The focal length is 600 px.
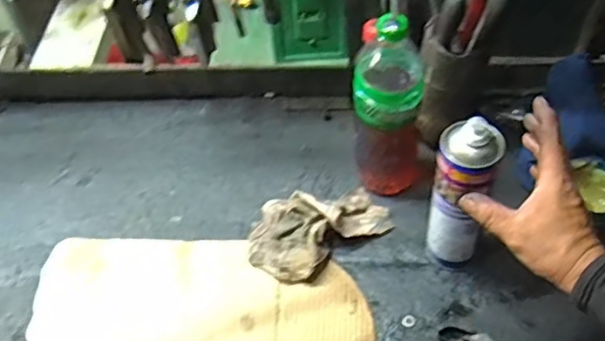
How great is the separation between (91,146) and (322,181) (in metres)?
0.34

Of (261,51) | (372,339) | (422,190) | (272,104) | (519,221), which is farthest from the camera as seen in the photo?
(261,51)

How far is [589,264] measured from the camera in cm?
50.8

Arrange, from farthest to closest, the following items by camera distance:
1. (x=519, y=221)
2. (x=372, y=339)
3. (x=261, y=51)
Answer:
(x=261, y=51)
(x=372, y=339)
(x=519, y=221)

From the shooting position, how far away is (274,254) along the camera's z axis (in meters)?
0.73

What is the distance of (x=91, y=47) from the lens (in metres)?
1.14

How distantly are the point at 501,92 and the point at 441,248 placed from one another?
0.944ft

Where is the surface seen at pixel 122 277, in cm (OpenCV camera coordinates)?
(-20.3, 12.2, 73.8)

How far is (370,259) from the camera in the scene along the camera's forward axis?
0.75 m

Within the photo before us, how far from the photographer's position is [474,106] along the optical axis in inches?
33.87

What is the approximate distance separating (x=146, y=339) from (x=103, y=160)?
0.956 feet

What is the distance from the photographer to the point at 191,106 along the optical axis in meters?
0.94

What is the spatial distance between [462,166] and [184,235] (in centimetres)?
38.0

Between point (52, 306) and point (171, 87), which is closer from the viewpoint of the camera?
point (52, 306)

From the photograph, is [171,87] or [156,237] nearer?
[156,237]

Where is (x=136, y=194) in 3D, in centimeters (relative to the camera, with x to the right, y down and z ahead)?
(-21.6, 3.0, 84.4)

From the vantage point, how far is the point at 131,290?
2.398 ft

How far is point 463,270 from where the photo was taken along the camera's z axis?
721 mm

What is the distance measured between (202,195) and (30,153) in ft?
0.84

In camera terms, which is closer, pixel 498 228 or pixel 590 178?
pixel 498 228

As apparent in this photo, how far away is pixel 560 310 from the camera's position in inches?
26.50

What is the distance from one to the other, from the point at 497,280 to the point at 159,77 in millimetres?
577

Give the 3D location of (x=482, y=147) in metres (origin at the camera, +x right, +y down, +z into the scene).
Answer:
(0.180, -0.022, 0.584)
